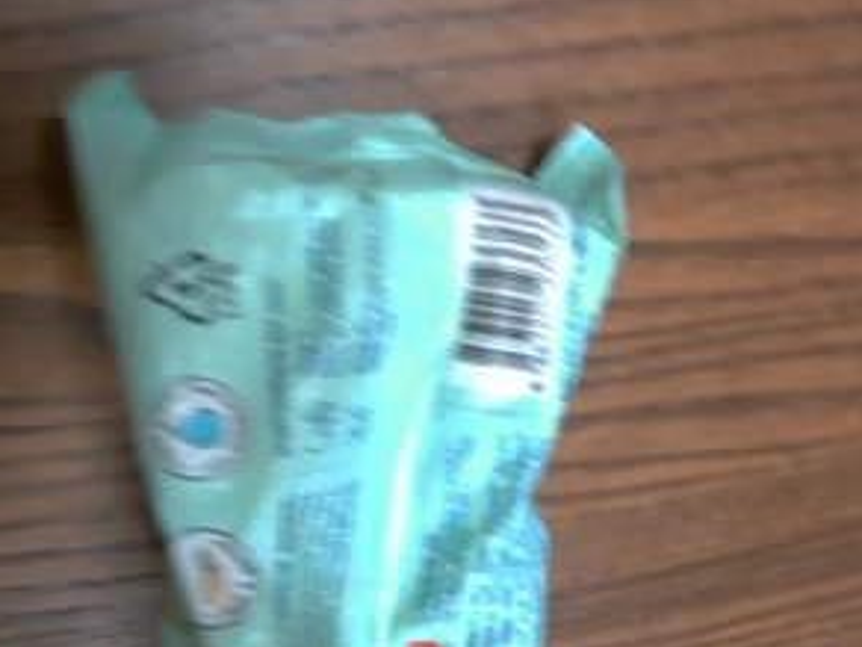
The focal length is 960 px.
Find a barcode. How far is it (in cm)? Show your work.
Pixel: (509, 355)
Edges: (507, 398), (520, 194)
Apparent span = sqrt((520 - 507)^2 + (398 - 194)^2) = 204 px
Physical span: about 2.7 cm
Depth = focal length * physical span / apparent span = 960 * 2.7 / 204 = 12.7 cm
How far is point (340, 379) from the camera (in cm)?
12.1
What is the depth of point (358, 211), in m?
0.118
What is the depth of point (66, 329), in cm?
14.2
